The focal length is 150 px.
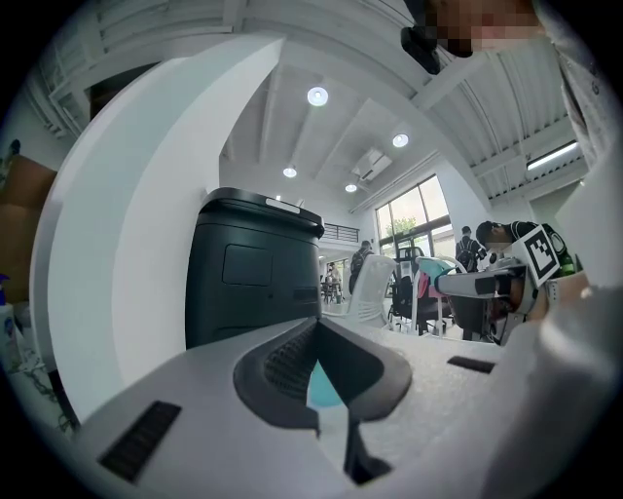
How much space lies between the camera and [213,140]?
0.316 meters

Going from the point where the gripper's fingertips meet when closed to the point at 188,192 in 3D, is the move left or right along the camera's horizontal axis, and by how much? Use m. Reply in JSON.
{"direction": "left", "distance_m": 0.290}

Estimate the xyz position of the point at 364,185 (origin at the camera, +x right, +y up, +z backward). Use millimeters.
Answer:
(2262, 2728, -6014)

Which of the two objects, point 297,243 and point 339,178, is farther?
point 339,178

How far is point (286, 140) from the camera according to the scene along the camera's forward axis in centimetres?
452.3

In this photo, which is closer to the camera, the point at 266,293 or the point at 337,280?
the point at 266,293

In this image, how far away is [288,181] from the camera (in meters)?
5.819

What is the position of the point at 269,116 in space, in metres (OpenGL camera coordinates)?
(-1.315, 3.913, -3.429)

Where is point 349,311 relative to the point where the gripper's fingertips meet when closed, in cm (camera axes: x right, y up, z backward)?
(17.9, -27.3, -59.3)

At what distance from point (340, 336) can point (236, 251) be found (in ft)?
1.406

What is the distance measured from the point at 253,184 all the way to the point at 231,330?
19.719 feet

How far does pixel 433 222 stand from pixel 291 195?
5.410 meters

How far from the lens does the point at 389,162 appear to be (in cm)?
456.5

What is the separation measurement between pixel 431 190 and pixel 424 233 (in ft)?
5.035

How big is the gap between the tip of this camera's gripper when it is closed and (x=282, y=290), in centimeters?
40.4

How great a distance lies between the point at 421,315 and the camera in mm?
1131

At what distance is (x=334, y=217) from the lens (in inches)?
261.28

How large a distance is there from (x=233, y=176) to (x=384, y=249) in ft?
22.970

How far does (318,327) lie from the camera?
0.322 feet

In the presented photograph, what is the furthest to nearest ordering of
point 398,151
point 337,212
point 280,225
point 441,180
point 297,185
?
point 337,212
point 297,185
point 398,151
point 441,180
point 280,225

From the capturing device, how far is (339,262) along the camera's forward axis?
6.443m

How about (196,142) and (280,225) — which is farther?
(280,225)

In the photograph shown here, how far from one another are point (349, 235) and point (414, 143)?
4619 mm

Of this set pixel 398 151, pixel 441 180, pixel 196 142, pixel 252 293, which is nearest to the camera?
pixel 196 142

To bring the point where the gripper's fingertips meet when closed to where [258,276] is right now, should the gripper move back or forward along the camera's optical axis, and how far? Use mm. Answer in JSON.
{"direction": "forward", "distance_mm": 337}

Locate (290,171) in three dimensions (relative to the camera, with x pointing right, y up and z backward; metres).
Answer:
(-0.833, 2.813, -5.019)

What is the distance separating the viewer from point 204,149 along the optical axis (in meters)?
0.282
